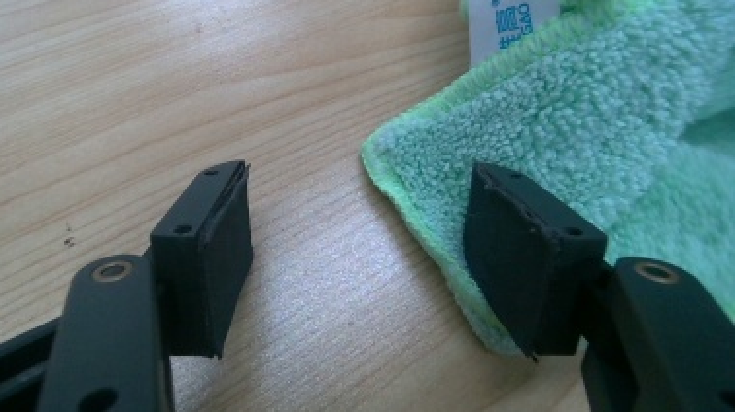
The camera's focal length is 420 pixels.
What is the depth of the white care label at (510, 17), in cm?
10.7
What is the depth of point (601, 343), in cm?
6.6
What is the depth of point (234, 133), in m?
0.122
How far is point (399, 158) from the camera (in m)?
0.104
